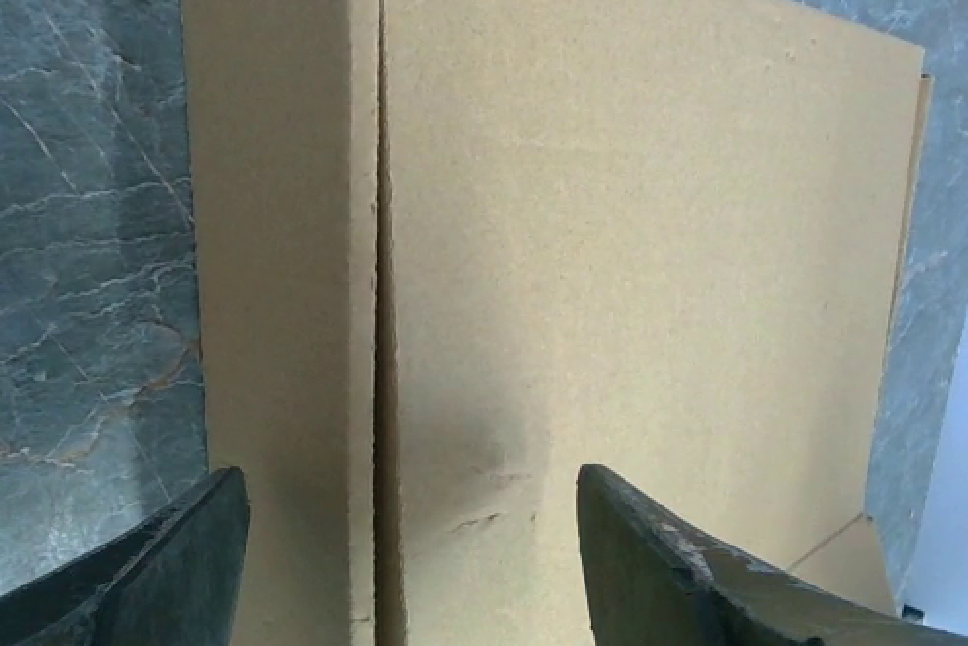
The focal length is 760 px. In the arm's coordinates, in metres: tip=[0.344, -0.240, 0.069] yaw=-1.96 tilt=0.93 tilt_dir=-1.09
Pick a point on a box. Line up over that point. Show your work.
Box: pixel (551, 198)
Where the gripper would land: (401, 485)
Gap right in the image ≈ 0.025 m
Gap up in the image ≈ 0.055 m
Image right, in the arm's axes = (cos(yaw), sin(yaw)) = (cos(-1.96), sin(-1.96)) = (-0.379, -0.925)
Image up, in the arm's axes = (-sin(yaw), cos(yaw)) = (0.925, -0.379)
Move = gap right * image right + gap up * image up = 0.025 * (-0.379, -0.925) + 0.055 * (0.925, -0.379) = (0.041, -0.044) m
New position = tip + move = (0.344, -0.240) + (0.041, -0.044) = (0.385, -0.284) m
Length of the move = sqrt(0.041^2 + (-0.044)^2) = 0.060 m
Already lined up (within 0.02 m)? 0.060 >= 0.02, so no
